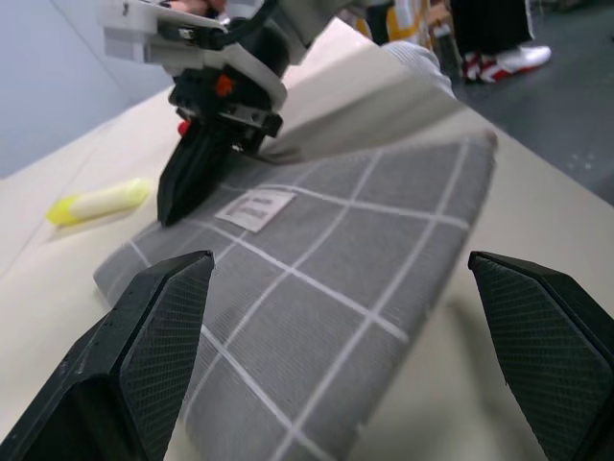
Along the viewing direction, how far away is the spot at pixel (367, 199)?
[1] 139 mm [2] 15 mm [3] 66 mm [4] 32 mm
1
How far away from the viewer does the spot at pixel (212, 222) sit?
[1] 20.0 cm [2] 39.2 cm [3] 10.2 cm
1
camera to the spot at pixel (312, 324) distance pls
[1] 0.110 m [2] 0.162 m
1
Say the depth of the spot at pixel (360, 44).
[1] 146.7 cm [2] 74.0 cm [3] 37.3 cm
3
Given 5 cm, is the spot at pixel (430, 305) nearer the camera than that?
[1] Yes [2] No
2
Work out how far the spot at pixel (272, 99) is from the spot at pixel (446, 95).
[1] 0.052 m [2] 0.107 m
2
